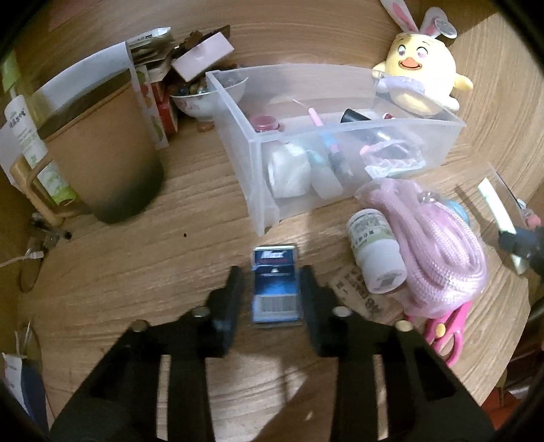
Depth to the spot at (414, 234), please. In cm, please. approximately 10.5 centimeters
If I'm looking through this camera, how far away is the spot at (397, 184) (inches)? approximately 5.7 inches
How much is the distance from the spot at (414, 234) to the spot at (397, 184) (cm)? approximately 5.6 centimeters
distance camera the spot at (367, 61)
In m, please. approximately 0.306 meters
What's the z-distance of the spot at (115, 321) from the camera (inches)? approximately 4.1 inches
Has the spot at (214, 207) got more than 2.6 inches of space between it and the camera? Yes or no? yes
